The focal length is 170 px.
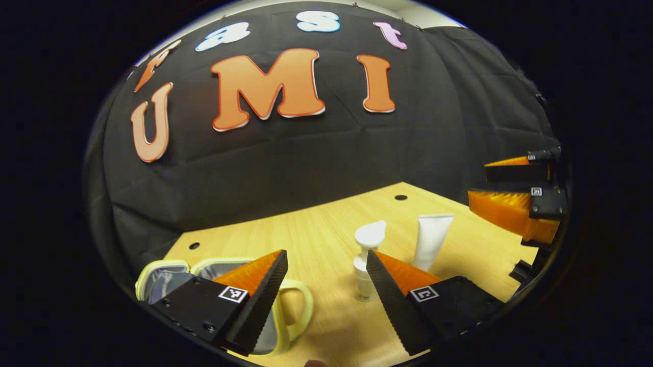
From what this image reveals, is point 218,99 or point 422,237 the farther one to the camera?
point 218,99

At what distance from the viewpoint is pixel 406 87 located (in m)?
0.586

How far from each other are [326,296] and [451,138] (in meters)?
1.165

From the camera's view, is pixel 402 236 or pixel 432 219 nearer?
pixel 432 219

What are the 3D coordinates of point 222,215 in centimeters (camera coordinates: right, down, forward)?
(-43.6, 14.2, 57.8)

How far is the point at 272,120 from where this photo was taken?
49.8 cm

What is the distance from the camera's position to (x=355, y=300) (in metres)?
0.243

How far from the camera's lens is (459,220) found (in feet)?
1.311

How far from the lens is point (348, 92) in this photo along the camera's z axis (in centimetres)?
52.7

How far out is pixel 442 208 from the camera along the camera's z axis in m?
0.503

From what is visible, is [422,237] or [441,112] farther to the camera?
[441,112]

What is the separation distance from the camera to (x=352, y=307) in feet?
0.745

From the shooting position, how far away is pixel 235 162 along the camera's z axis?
51.3 cm

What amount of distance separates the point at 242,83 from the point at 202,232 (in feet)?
2.421

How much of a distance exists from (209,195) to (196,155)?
7.43 inches

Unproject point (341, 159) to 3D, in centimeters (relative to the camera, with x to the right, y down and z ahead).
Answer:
(6.0, -12.2, 63.8)

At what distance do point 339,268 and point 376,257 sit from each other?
268 mm
